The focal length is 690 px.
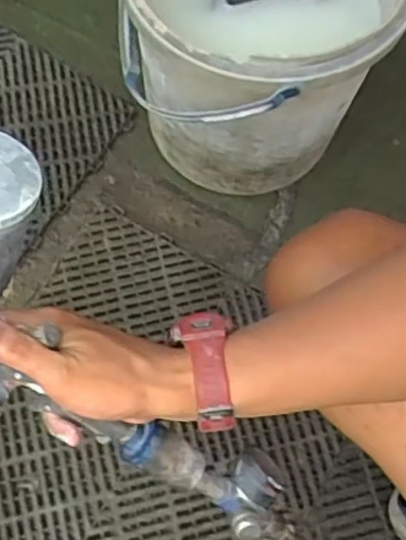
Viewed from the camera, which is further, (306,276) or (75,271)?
(75,271)

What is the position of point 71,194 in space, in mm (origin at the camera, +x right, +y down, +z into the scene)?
(-170, -98, 885)

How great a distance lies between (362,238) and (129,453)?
0.233 meters

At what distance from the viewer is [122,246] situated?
86.2cm

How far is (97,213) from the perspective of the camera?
876 millimetres

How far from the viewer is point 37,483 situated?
2.568ft

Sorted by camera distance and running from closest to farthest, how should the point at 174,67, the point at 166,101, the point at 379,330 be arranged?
the point at 379,330
the point at 174,67
the point at 166,101

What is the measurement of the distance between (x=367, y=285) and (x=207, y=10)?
422 millimetres

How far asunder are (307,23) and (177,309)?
1.189 feet

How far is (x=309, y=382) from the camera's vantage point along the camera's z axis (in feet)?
1.474

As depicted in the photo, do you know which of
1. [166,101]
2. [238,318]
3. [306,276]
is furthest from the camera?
[238,318]

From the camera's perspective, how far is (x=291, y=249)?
536mm

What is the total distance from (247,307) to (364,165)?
249 millimetres

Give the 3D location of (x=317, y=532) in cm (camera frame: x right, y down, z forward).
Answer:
(12.3, 28.5, 78.2)

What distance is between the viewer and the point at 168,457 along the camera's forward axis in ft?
1.654

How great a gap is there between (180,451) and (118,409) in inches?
3.77

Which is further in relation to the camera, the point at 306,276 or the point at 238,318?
the point at 238,318

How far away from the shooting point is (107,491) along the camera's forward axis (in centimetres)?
78.2

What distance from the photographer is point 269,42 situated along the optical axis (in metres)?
0.796

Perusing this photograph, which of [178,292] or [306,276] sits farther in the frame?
[178,292]

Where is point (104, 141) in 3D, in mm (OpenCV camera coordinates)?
(-130, -171, 908)

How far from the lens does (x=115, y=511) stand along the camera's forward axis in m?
0.778

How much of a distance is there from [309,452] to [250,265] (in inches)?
9.12
